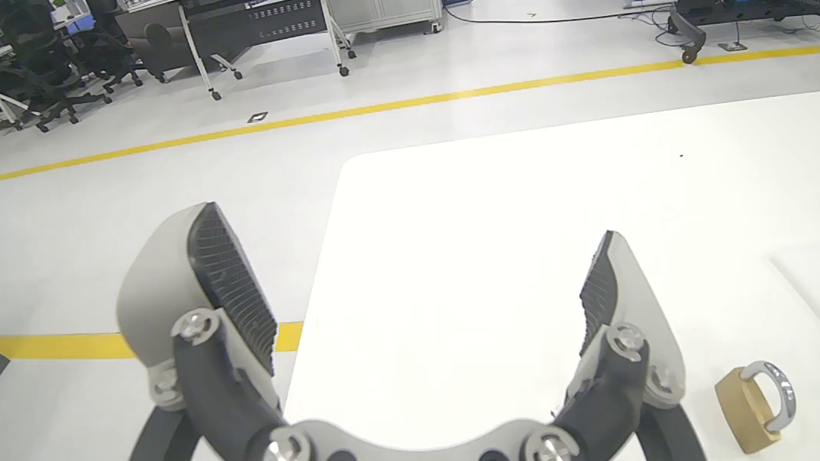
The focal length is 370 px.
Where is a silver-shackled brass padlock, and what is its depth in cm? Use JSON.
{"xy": [750, 412], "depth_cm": 20.8}
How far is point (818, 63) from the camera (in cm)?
171.0
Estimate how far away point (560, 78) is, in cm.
207.7
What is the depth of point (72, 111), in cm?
322.3
